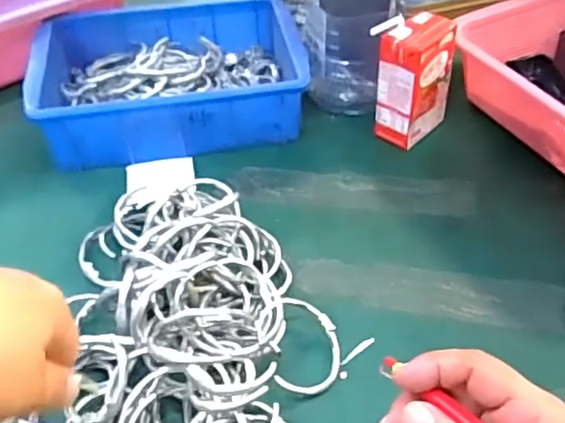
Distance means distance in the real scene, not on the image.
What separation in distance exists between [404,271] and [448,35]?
0.705 feet

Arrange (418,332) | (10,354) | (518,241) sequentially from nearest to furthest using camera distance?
(10,354) → (418,332) → (518,241)

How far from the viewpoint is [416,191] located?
0.52 meters

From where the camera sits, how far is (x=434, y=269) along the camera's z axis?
45.9 cm

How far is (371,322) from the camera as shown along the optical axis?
426mm

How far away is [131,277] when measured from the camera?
384mm

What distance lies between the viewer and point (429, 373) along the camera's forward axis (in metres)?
0.27

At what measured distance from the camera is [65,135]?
1.725 ft

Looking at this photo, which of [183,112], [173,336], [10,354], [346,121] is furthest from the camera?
[346,121]

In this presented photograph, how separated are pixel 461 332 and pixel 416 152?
0.20 m

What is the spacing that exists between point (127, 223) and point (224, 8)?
278mm

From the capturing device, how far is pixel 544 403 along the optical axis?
0.826 ft

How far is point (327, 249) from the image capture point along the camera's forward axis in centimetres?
47.4

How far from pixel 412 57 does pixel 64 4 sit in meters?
0.36

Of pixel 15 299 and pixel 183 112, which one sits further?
pixel 183 112

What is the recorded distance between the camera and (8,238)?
1.697 ft

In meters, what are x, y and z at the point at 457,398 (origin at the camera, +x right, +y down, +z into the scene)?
(0.084, 0.090, 0.278)

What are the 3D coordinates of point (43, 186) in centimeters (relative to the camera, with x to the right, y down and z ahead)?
(-21.3, -2.2, 55.1)

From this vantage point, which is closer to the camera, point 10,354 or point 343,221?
point 10,354

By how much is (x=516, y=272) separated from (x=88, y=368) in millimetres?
321

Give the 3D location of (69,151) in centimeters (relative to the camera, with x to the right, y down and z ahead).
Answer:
(-18.5, -5.3, 53.5)

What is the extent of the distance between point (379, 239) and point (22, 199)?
31.5 centimetres

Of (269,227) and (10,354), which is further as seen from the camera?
(269,227)
